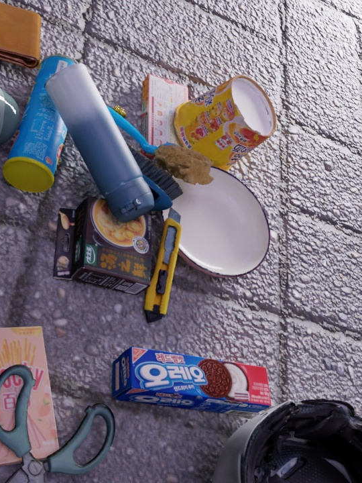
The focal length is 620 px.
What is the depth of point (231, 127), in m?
0.930
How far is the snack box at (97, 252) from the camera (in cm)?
85.1
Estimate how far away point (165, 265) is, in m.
0.856
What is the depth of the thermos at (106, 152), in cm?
83.7
